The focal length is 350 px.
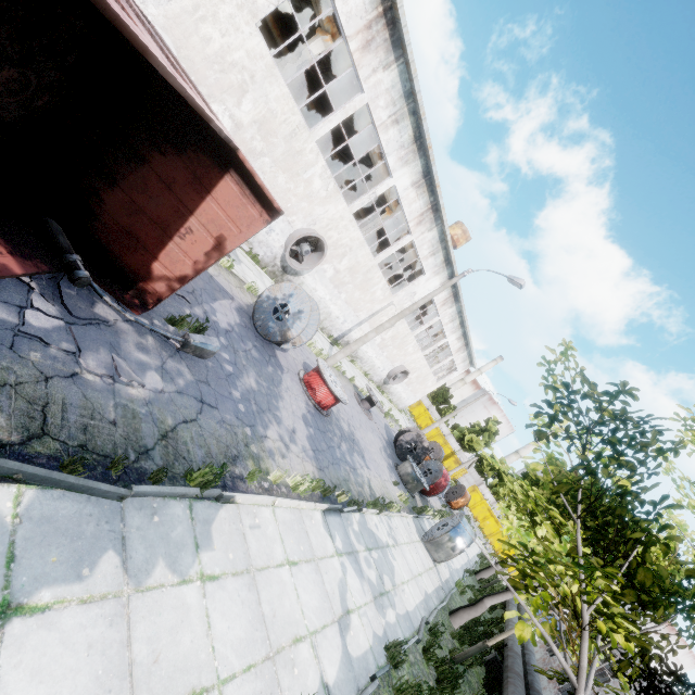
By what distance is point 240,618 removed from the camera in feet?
14.3

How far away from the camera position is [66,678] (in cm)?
264

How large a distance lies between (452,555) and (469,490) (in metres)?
36.7

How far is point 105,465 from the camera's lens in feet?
12.9

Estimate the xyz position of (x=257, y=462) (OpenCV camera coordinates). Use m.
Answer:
(-1.76, 2.25, 6.83)

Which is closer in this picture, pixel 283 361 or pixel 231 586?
pixel 231 586

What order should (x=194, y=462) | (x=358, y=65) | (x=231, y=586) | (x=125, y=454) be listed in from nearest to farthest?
(x=125, y=454) < (x=231, y=586) < (x=194, y=462) < (x=358, y=65)

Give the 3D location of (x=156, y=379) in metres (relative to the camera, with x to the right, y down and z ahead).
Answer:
(-3.06, 0.51, 5.59)

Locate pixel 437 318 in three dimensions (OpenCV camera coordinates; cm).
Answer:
(738, -237, 2862)

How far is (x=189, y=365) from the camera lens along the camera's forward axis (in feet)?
21.9

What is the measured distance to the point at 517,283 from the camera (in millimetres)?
16484

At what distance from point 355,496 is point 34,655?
877 centimetres

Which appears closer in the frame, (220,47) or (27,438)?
(27,438)

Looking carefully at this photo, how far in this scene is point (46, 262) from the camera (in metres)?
4.75

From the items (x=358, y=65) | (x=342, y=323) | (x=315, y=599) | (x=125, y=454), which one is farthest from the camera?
(x=342, y=323)

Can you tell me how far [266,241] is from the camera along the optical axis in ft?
55.3

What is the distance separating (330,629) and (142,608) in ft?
11.7

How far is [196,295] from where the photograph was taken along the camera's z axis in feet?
28.9

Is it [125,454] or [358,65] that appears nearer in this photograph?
[125,454]

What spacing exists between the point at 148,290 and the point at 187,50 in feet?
31.5

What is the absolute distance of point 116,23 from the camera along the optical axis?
6.97 ft

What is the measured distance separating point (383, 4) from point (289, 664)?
17.7 m

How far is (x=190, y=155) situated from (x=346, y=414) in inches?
496
